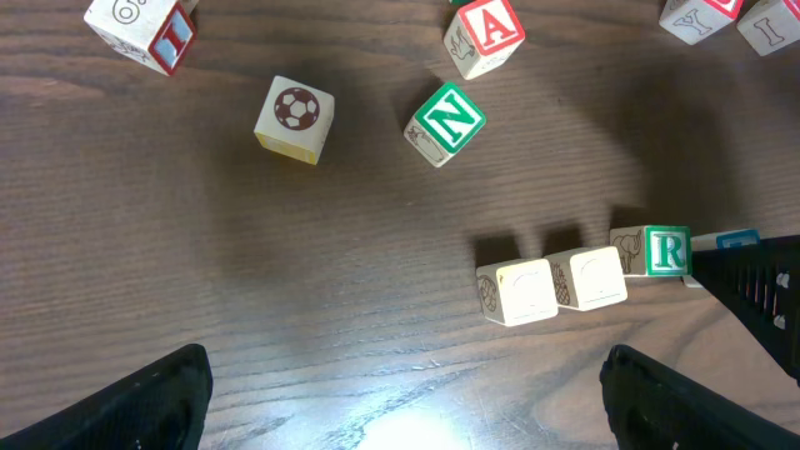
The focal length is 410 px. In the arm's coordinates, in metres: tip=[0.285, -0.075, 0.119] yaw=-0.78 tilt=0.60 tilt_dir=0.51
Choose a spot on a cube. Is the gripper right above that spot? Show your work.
Cube: at (295, 119)
Spot straight below the gripper: (356, 315)
Gap right in the picture ≈ -0.033 m
Gap up in the picture ≈ 0.095 m
Picture right, in the arm's axes = (cos(yaw), sin(yaw)) = (cos(-0.78), sin(-0.78)) = (0.711, -0.703)
Picture up, in the arm's axes = (-sin(yaw), cos(yaw)) = (0.703, 0.711)
Move = gap right * picture right + gap up * picture up = -0.033 * (0.711, -0.703) + 0.095 * (0.703, 0.711) = (0.043, 0.091) m
Goal = tip + move = (0.285, -0.075) + (0.043, 0.091) = (0.328, 0.016) m
Distance to move = sqrt(0.043^2 + 0.091^2) = 0.101 m
Lined up (within 0.02 m)? 0.101 >= 0.02, so no
